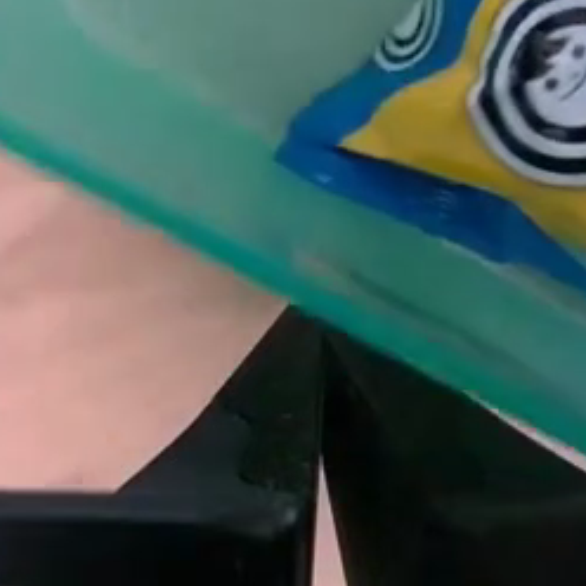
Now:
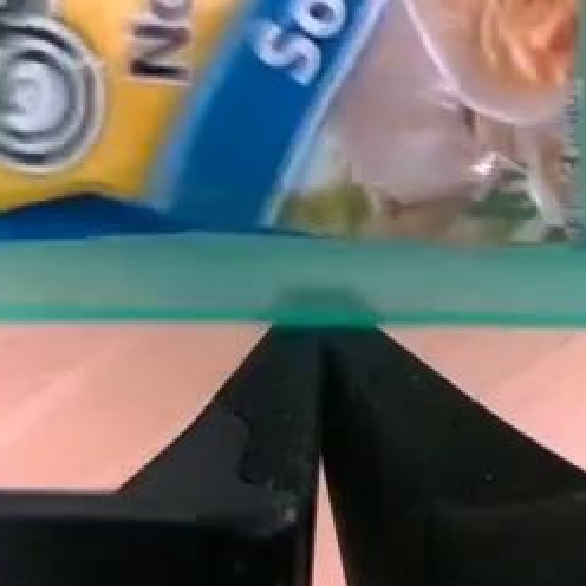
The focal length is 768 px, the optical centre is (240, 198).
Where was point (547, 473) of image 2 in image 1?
on the gripper
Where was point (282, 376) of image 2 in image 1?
on the gripper
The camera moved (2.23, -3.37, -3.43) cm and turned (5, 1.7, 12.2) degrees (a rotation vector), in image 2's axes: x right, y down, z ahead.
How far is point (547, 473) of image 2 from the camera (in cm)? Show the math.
Match in image 1: it moves with the camera, so can't triangulate
Depth by eye ≈ 6.1 cm
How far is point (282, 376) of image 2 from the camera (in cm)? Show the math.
Match in image 1: it moves with the camera, so can't triangulate
Depth by eye ≈ 8.0 cm
